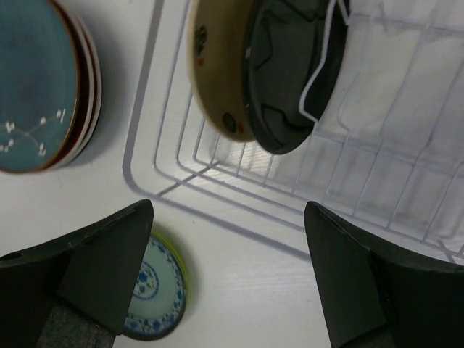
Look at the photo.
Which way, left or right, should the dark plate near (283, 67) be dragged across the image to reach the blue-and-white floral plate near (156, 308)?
left
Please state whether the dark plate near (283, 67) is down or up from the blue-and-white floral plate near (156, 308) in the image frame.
up
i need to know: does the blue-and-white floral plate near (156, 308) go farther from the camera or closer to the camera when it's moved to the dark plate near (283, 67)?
closer
